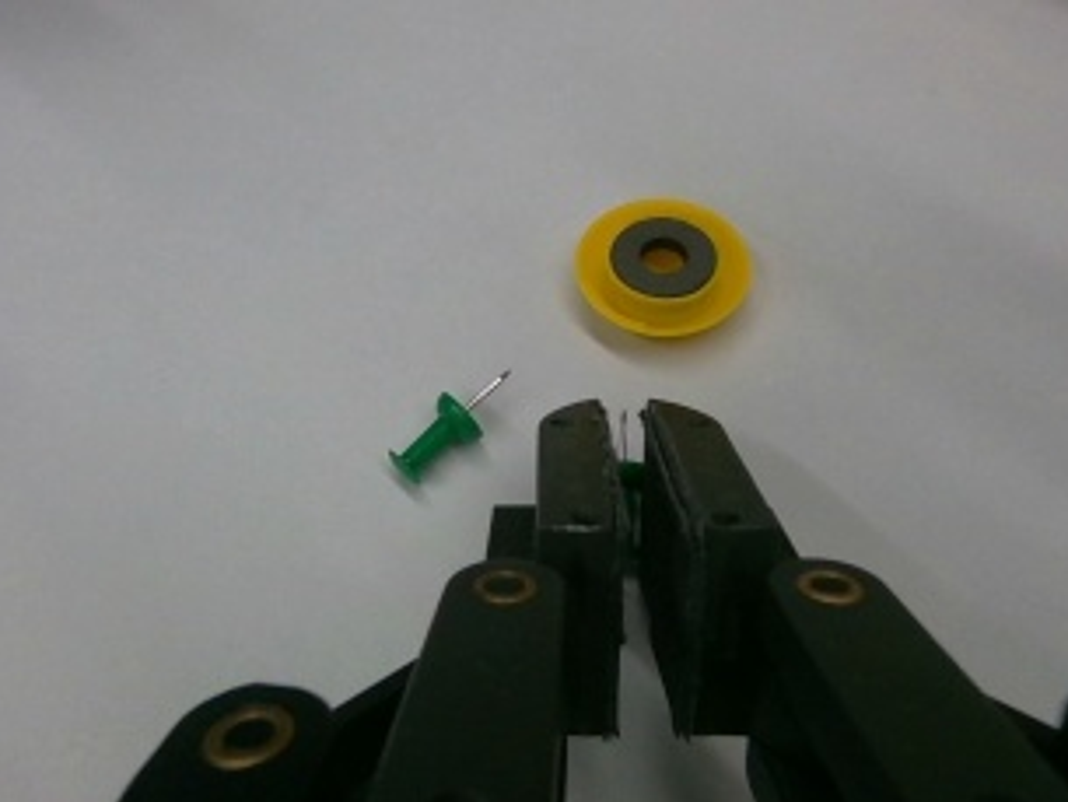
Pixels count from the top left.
> If the picture were rotated 270 degrees clockwise, would the yellow disc appear below or above the green pushpin?
Above
> After a left-right flip of the picture, where would the green pushpin sit relative to the yellow disc: right or left?
Right
> Which has less clearance from the photo's bottom edge, the green pushpin or the yellow disc?
The green pushpin
